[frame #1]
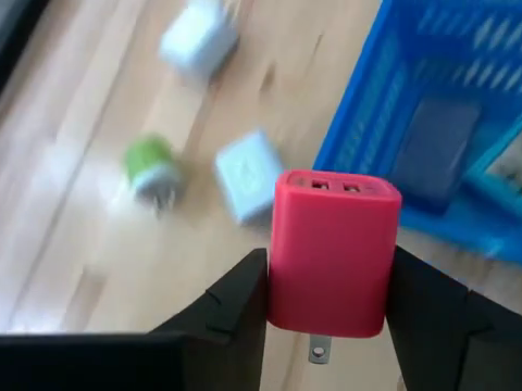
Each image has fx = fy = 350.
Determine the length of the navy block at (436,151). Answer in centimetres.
Around 6.0 centimetres
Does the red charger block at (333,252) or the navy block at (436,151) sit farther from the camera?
The navy block
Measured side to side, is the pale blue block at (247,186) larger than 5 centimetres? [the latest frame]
No
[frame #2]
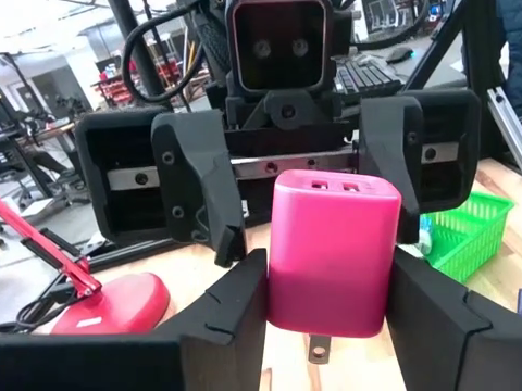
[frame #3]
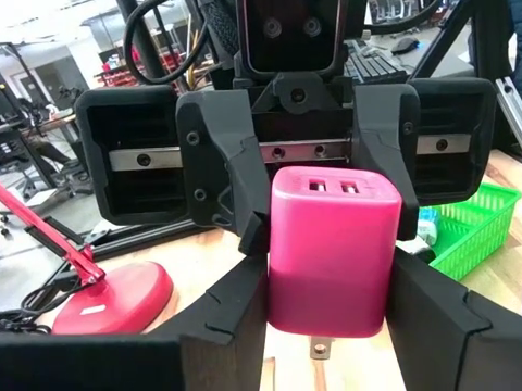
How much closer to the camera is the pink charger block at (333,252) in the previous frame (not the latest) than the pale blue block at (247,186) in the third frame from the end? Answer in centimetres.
11.1 centimetres
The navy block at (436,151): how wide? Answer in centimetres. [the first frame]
Around 3.1 centimetres
